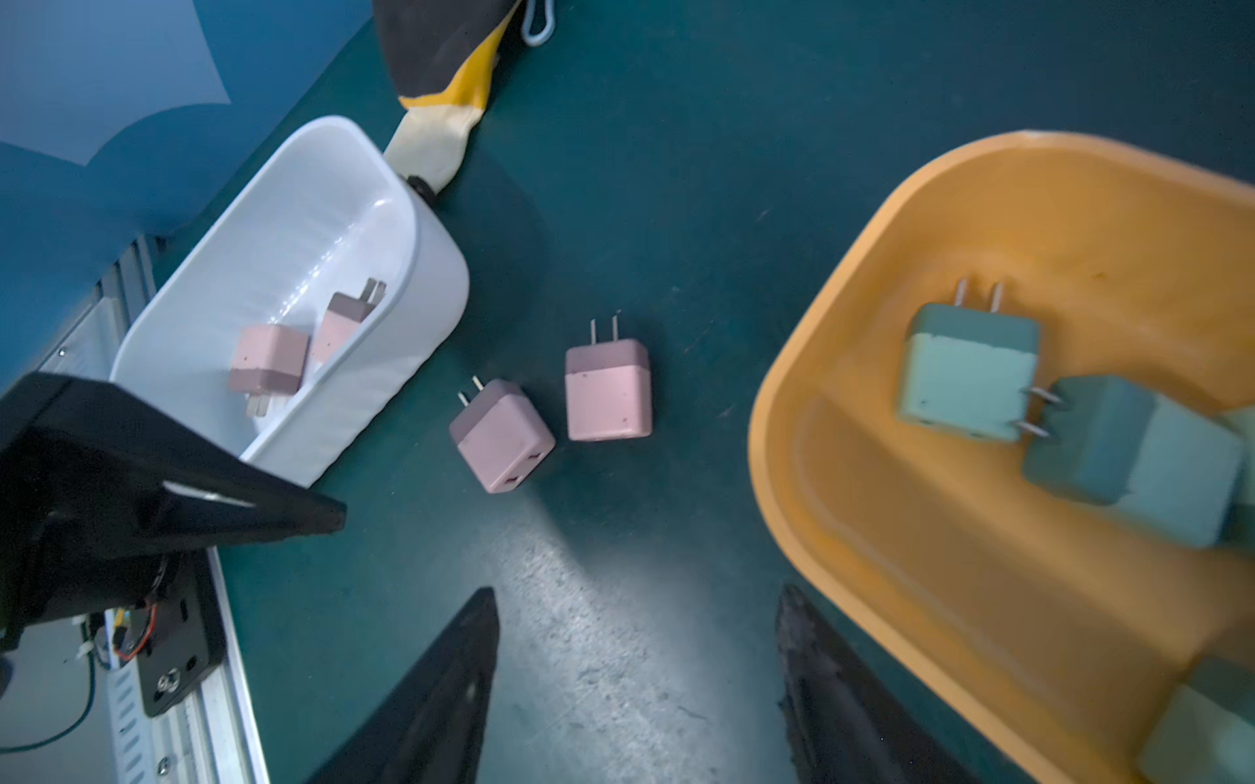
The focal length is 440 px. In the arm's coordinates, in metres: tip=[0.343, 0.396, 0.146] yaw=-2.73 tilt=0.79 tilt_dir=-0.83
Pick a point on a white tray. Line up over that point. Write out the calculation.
White tray: at (319, 203)
Spot straight below the gripper: (719, 559)
Error right in the picture ≈ -0.260 m
Error up in the picture ≈ 0.212 m
Picture right, in the arm's axes = (cos(yaw), sin(yaw)) = (cos(-2.73), sin(-2.73)) = (-0.916, -0.400)
Picture up, in the arm's axes = (-sin(yaw), cos(yaw)) = (0.400, -0.916)
Move = error right × picture right + error up × picture up = -0.260 × (-0.916, -0.400) + 0.212 × (0.400, -0.916) = (0.323, -0.090) m
Target = tip + move = (0.343, 0.396) + (0.323, -0.090) = (0.666, 0.306) m
Length of the move = √(0.323² + (-0.090)²) = 0.335 m
Lined up before the move (within 0.02 m)? 0.335 ≥ 0.02, so no
